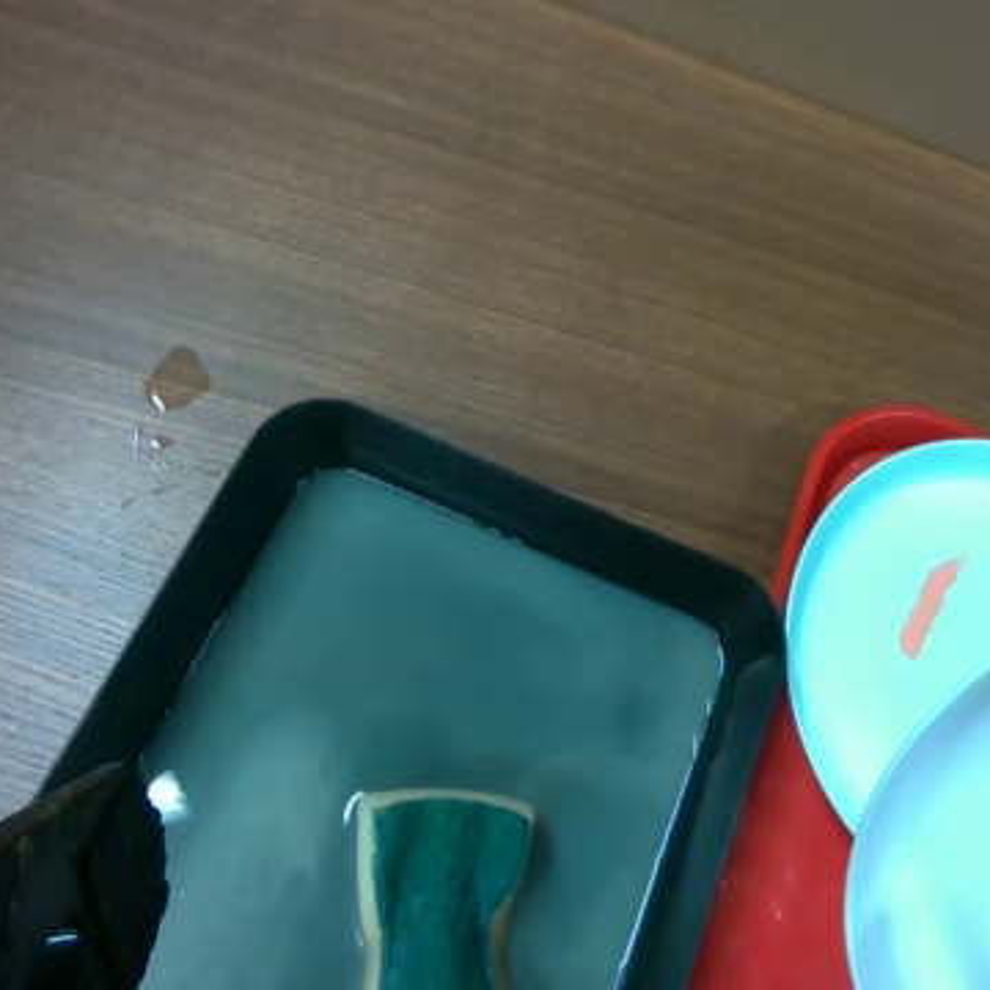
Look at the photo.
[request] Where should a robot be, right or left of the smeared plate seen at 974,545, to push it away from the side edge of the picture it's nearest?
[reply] right
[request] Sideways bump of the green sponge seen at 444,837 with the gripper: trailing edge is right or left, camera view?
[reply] right
